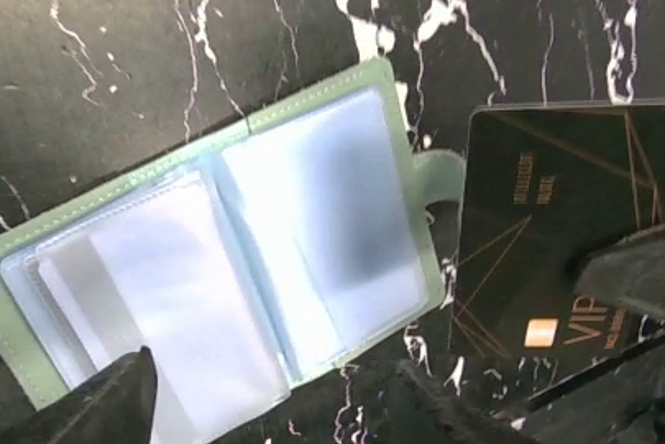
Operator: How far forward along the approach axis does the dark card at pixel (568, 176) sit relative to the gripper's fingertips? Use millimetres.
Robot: 51 millimetres
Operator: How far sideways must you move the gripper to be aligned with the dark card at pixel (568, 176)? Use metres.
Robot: right 0.08 metres
